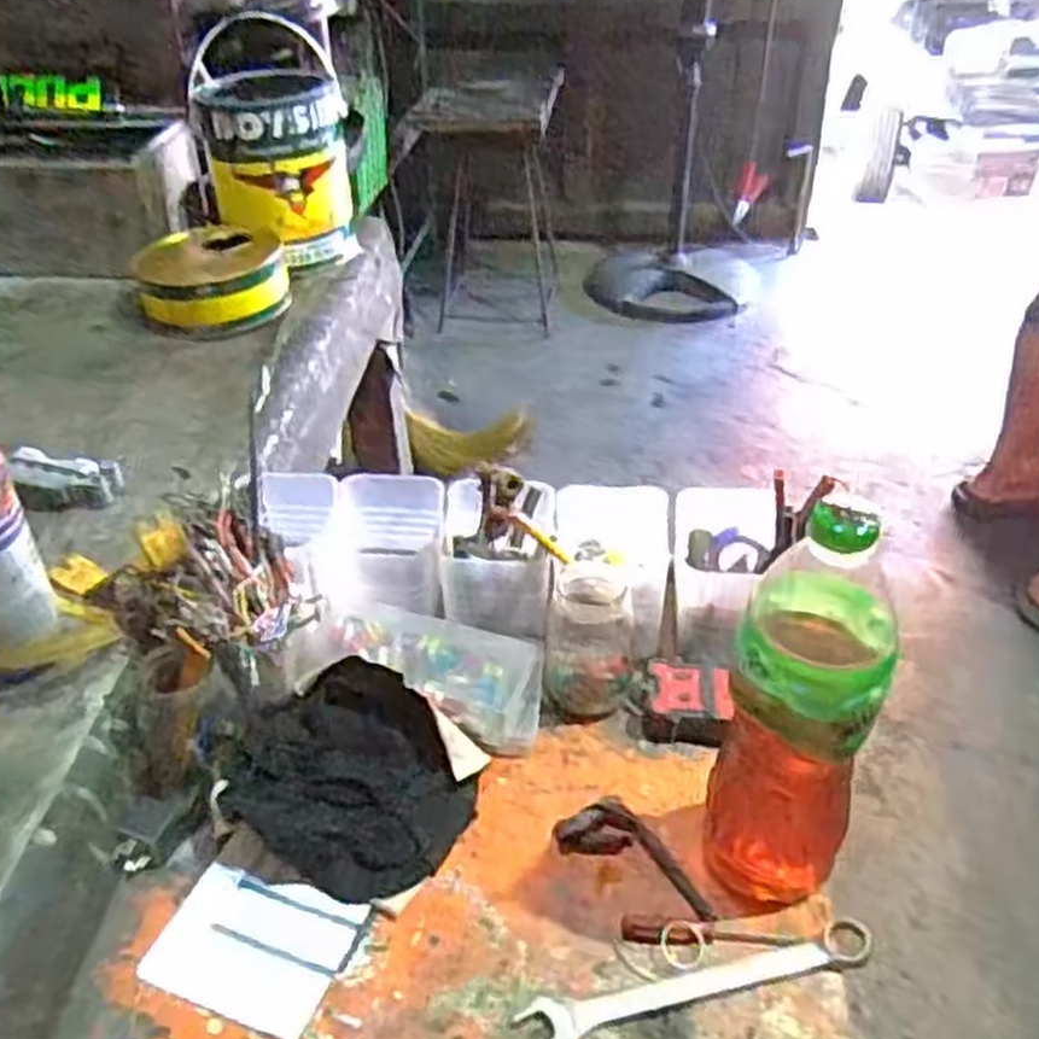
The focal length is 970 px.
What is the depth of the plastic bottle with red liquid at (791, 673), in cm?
54.0
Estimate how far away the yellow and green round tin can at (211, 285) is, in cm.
109.8
